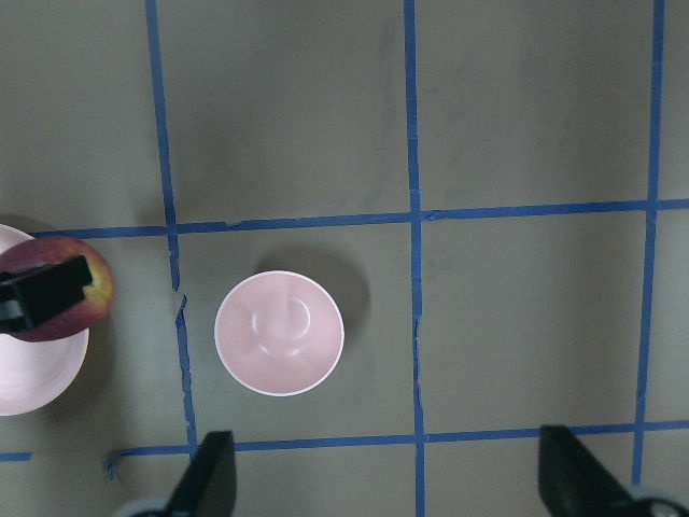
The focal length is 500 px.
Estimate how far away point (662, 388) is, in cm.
52.6
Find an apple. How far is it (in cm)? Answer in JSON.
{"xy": [95, 294], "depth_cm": 43.3}
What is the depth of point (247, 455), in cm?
53.9
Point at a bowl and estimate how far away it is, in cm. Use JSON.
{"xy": [278, 335], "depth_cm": 51.2}
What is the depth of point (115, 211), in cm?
49.3
